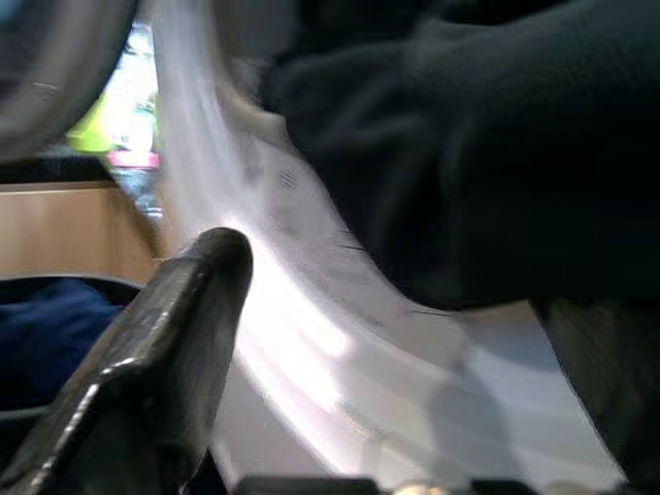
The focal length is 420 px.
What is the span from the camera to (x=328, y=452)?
150 mm

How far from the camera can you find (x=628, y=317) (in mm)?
64

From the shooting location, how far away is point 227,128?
0.239 meters

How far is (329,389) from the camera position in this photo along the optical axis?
165mm

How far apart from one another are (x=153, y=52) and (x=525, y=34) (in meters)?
0.286

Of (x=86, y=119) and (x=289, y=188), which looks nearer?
(x=289, y=188)

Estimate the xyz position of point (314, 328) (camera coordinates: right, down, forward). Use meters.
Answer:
(-0.008, 0.037, 0.185)

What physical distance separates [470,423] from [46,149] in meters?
0.378

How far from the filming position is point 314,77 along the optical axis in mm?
142

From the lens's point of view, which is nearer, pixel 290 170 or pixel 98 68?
pixel 290 170

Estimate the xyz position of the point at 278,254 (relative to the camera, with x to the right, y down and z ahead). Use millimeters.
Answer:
(-27, 5, 211)

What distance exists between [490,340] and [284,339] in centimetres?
9.7

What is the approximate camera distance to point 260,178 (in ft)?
0.717

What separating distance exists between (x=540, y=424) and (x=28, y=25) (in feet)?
1.161

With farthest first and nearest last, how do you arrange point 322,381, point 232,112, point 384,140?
point 232,112
point 322,381
point 384,140

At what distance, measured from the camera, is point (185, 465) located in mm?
68

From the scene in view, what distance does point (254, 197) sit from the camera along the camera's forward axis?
22.5cm

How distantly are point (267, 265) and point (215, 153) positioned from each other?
0.085 m

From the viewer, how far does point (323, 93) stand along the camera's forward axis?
139mm

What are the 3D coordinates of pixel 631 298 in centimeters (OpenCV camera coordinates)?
(4.6, 0.8, 6.4)

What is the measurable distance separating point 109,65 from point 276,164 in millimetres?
194

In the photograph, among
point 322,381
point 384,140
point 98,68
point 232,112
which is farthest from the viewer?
point 98,68

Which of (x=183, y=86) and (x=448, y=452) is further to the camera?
(x=183, y=86)
